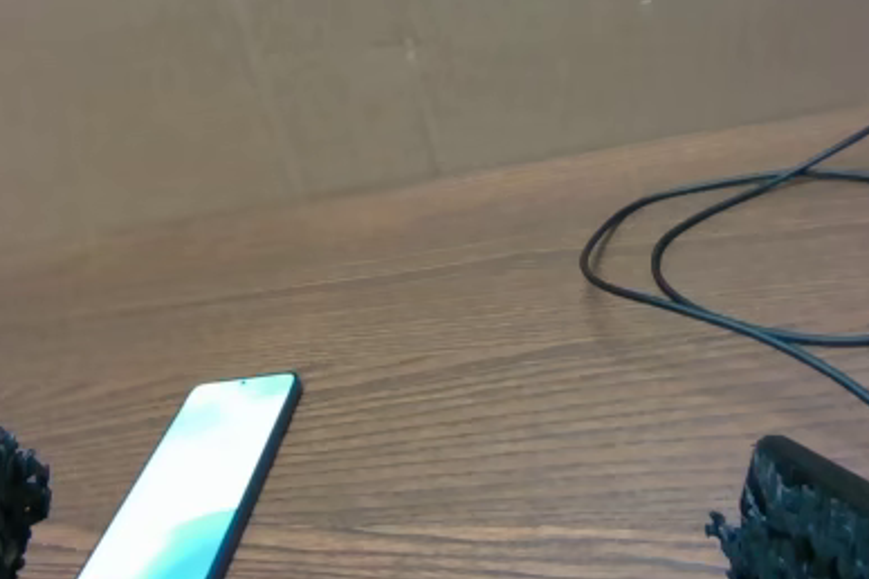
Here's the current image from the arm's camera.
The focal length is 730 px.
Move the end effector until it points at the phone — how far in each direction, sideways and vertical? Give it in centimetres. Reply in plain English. Centering the claw on the phone means moving it 10.9 centimeters to the left and 21.7 centimeters down.
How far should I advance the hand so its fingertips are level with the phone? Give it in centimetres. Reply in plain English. Ignoring sideways offset, the phone is ahead of the fingertips along the gripper's pointing direction by 16.0 centimeters.
